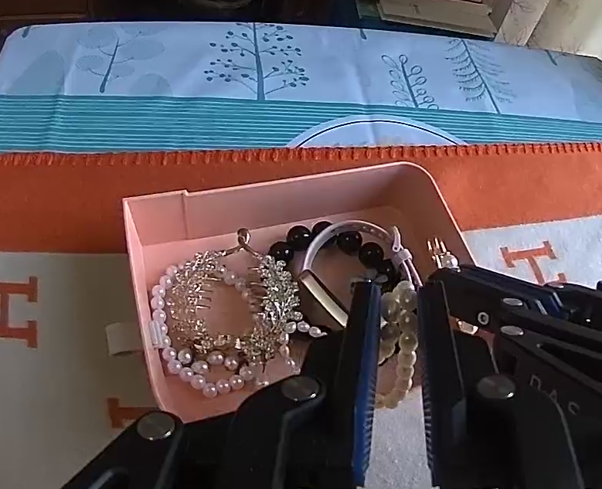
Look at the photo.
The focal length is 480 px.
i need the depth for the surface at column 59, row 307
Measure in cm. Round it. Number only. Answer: 25
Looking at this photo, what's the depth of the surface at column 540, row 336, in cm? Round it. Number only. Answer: 13
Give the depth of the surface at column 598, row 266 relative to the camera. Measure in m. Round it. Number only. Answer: 0.31
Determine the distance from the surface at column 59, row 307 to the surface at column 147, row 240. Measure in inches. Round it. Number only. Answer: 3
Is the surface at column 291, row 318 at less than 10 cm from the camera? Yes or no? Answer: no
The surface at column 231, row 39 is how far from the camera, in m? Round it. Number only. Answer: 0.39
